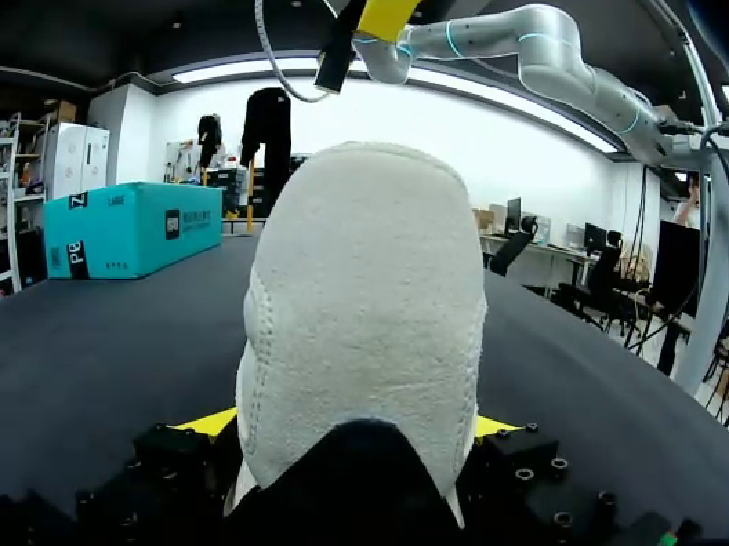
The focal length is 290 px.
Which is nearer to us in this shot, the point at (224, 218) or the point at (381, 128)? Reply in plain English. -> Pretty sure it's the point at (224, 218).
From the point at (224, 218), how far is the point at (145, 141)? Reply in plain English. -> It's about 1.85 m.
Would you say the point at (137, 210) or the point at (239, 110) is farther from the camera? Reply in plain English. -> The point at (239, 110), by depth.
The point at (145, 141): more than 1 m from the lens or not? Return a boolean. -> True
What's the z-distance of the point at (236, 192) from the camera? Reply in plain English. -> The camera is 2.65 m from the point at (236, 192).
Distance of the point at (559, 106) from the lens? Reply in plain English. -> The depth is 2.68 m.
